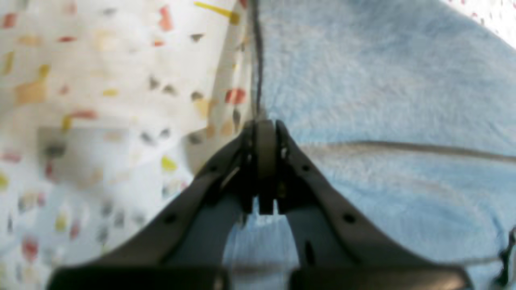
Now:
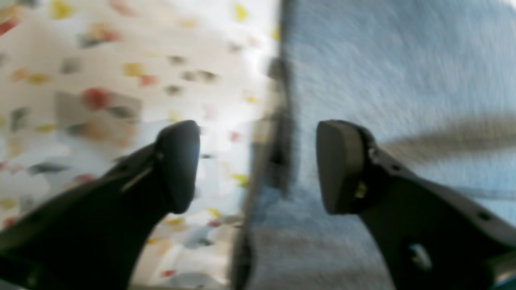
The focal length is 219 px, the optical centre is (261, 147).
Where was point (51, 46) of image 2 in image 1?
out of view
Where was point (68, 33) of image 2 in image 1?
out of view
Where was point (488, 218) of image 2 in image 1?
on the gripper
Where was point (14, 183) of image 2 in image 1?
out of view
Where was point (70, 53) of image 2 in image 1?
out of view
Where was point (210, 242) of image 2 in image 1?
out of view
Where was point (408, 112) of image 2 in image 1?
hidden
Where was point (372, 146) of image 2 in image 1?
on the gripper
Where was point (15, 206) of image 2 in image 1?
out of view
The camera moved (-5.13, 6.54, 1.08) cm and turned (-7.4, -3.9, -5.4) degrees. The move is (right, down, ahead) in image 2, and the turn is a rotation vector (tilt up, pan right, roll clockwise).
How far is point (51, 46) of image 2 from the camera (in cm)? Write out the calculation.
Match in image 1: out of view, so can't triangulate
Depth by eye ≈ 12.4 cm
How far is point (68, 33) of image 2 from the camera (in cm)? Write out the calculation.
Match in image 1: out of view, so can't triangulate
Depth by eye ≈ 12.4 cm
